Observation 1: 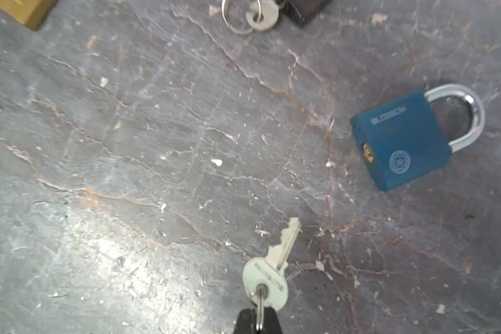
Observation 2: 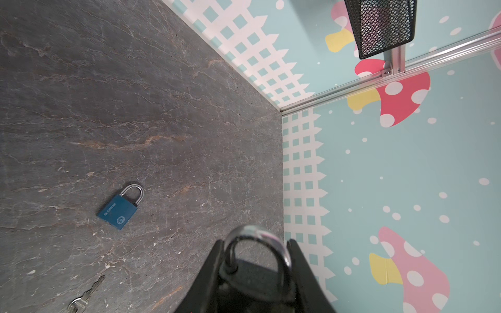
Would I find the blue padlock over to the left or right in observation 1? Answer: right
